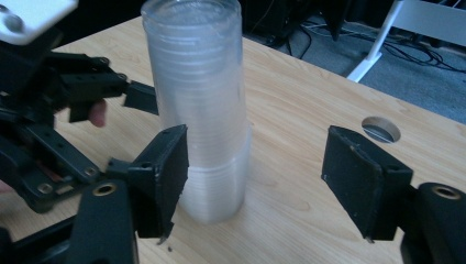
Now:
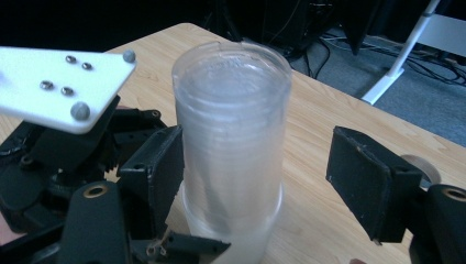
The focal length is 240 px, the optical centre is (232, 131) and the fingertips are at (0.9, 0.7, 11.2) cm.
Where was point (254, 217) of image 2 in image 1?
[223, 155]
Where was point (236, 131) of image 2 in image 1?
[197, 54]
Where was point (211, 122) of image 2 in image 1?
[176, 47]
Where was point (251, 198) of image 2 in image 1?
[220, 137]
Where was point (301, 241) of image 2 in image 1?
[276, 192]
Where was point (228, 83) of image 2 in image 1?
[189, 16]
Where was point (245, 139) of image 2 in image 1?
[206, 62]
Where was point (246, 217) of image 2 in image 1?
[216, 156]
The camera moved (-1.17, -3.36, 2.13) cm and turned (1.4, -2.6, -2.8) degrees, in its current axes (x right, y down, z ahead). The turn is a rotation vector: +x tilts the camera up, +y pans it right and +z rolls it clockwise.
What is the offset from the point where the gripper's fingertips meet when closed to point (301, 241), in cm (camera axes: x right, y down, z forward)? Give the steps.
In image 1: (276, 192)
Lens distortion: small
Corrected for the turn = (276, 192) rotated by (-1.4, 2.6, 2.8) degrees = (284, 201)
Parallax in y = 201 - 241 = -40 px
Pixels from centre = 201 - 131 = 70 px
Depth = (focal length * move down - pixels from centre * move ahead) / parallax = (240 * (-3.36) - 70 * 2.13) / (-40) = (-806.4 - 149.1) / (-40) = -955.5 / (-40) = 23.9 cm
Right of the camera = (x - centre x) * depth / focal length = (301 - 232) * 23.9 / 240 = 6.9 cm
Down from the camera = (y - centre y) * depth / focal length = (241 - 131) * 23.9 / 240 = 11.0 cm
Offset = (right, down, depth) - fingertips = (6.9, 11.0, 23.9) - (0.9, 0.7, 11.2) = (6.0, 10.3, 12.7) cm
If I closed now, would that point be between the fingertips? no
